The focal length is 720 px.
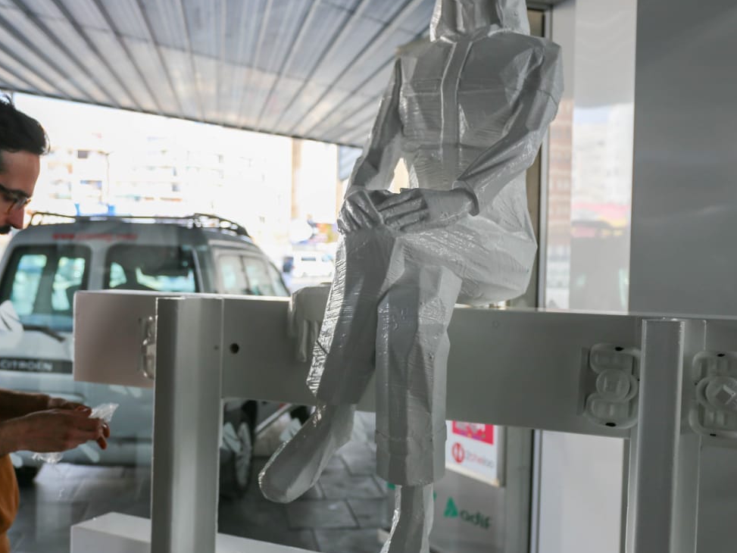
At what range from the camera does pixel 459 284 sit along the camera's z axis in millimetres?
1140

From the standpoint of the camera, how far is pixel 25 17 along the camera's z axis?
2.57 m

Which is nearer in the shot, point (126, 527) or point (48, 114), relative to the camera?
point (126, 527)

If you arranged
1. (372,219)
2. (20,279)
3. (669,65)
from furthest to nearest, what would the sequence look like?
(20,279), (669,65), (372,219)

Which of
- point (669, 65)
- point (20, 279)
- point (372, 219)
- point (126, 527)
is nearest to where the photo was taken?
point (372, 219)

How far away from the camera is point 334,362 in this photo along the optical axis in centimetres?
110

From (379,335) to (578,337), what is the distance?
316mm

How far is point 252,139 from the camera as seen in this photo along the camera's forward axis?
2916 millimetres

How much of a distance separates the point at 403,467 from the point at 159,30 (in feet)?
7.52

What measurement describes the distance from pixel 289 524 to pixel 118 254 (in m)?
1.43

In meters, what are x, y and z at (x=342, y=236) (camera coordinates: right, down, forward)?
(-0.04, -0.06, 1.14)

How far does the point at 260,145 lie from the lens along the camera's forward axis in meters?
2.94

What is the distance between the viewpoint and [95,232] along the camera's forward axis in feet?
9.10

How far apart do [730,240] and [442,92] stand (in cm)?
152

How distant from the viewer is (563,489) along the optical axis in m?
2.70

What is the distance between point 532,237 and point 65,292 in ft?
6.77

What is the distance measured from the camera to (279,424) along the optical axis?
3.68 meters

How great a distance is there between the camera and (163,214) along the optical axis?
274 centimetres

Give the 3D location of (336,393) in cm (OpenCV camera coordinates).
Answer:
(-5, 18, 110)

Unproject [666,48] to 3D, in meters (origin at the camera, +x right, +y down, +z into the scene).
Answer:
(0.92, -0.71, 2.32)

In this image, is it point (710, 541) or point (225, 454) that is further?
point (225, 454)

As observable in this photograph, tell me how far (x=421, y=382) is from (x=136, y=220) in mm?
2004

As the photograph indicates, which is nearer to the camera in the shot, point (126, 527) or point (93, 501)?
point (126, 527)
